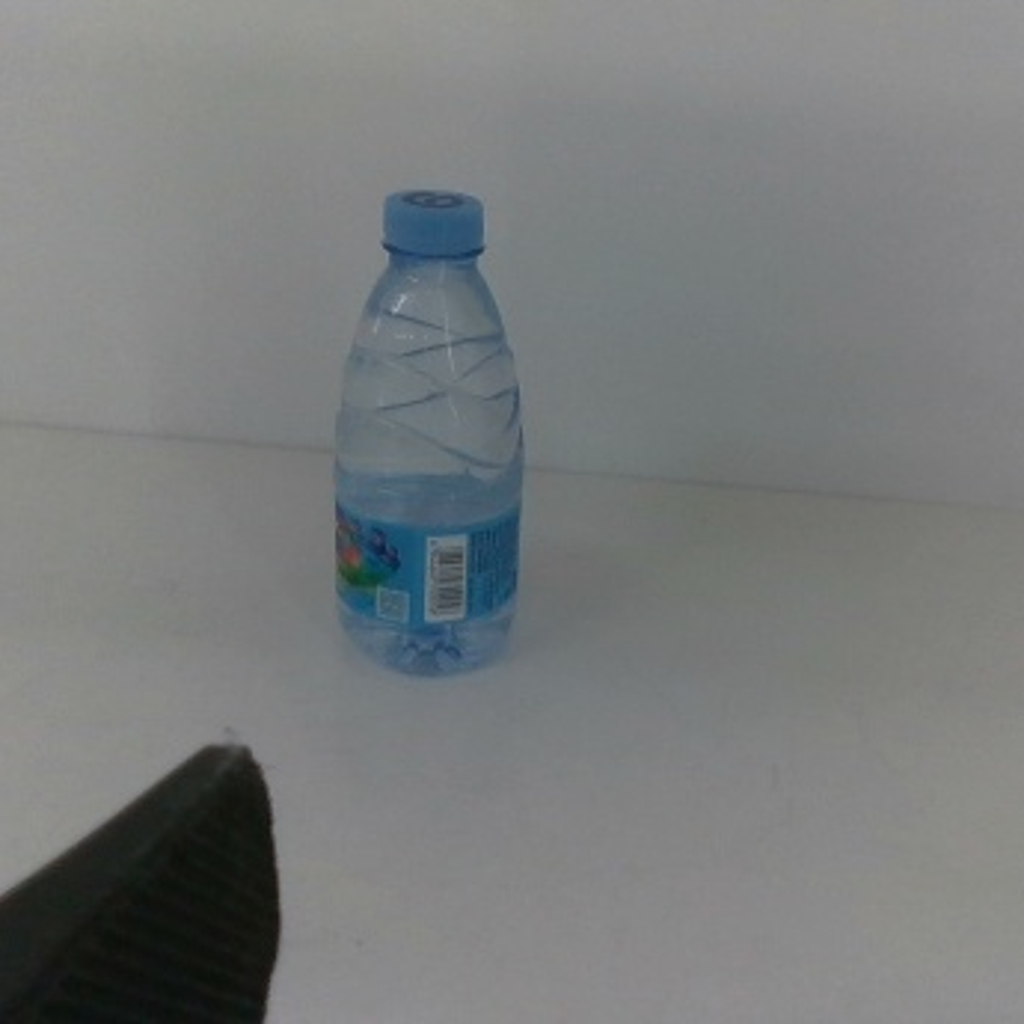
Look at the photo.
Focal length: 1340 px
point-to-point distance the cap at (431, 221)–the bottle at (431, 396) ... 5.7 cm.
length (the bottle) ... 16.9 cm.
required jaw opening for the bottle ... 6.2 cm.
